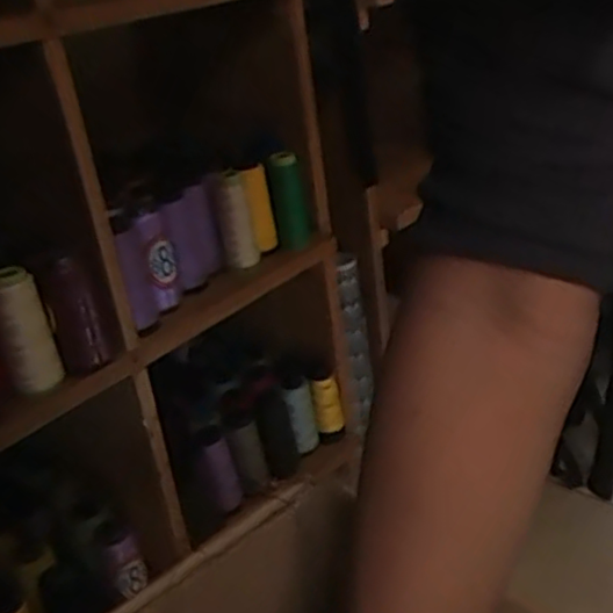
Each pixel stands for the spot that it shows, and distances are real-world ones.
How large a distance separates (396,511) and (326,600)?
16.3 centimetres

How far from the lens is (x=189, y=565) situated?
1.189ft

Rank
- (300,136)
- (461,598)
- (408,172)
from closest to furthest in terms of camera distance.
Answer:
(461,598), (300,136), (408,172)

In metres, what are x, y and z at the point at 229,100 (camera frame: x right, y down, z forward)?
(-0.096, -0.257, 0.974)

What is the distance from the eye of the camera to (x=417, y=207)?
1.12 m

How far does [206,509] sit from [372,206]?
45.3 cm

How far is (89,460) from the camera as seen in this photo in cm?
105.5

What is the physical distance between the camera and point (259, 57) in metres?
0.98

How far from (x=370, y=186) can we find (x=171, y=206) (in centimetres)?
31.6

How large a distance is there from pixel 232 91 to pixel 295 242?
204mm

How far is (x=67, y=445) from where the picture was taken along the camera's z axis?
1009 mm

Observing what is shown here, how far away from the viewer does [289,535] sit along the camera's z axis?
392mm

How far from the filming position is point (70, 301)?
721mm

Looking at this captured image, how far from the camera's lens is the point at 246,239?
920 millimetres

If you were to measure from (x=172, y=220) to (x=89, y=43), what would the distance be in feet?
0.65

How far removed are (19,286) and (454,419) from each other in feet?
1.63

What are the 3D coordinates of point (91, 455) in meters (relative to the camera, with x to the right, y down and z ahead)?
(-0.284, 0.196, 1.053)

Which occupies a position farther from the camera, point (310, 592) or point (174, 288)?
point (174, 288)

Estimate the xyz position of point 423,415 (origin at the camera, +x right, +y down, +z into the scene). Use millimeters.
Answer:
(43, 40, 289)

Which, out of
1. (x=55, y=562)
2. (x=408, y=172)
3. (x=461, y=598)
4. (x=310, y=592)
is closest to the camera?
(x=461, y=598)

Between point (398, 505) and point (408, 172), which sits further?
point (408, 172)

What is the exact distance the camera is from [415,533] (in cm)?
29.1

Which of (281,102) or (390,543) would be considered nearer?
(390,543)
